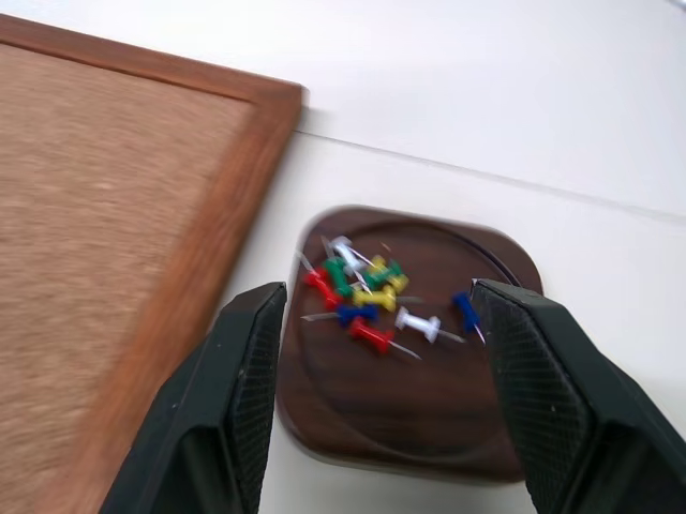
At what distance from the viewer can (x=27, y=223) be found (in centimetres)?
14.6

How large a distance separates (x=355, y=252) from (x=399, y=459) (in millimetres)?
71

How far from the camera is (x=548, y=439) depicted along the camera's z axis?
0.222 feet

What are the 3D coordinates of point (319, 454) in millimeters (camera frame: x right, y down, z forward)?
(-5, 59, 126)

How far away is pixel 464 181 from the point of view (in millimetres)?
198

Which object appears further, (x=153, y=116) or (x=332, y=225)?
(x=153, y=116)

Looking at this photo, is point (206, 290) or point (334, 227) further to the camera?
point (334, 227)

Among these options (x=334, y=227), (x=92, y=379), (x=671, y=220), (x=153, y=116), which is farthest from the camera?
(x=671, y=220)

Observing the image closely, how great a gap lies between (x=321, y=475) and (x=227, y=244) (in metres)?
0.08

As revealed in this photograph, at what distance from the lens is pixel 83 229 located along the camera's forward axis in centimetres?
14.7

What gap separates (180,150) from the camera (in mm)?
172

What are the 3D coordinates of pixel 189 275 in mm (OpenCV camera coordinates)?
(-49, 6, 140)

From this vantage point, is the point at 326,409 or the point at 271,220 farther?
the point at 271,220

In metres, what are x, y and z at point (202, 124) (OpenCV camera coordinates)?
(-0.058, -0.057, 0.181)

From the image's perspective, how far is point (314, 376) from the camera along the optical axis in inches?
5.21

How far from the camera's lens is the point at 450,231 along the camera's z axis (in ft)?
0.55

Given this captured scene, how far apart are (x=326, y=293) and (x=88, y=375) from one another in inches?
2.99

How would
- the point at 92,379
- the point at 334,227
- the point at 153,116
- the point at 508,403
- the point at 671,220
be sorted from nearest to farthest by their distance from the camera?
1. the point at 508,403
2. the point at 92,379
3. the point at 334,227
4. the point at 153,116
5. the point at 671,220

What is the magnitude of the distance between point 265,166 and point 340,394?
93mm

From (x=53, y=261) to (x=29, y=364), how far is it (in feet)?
0.12

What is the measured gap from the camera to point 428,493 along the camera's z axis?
4.86 inches

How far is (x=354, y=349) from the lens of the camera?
0.14m

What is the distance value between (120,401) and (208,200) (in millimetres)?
74
